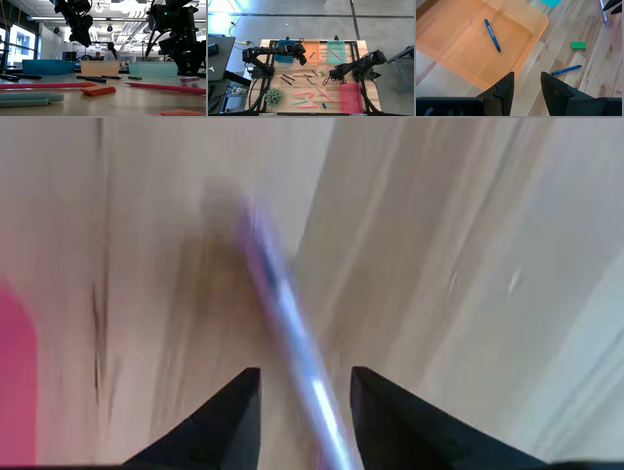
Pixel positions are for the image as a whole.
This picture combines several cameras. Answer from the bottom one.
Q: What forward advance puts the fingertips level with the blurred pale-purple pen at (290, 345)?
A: Around 0.014m to go.
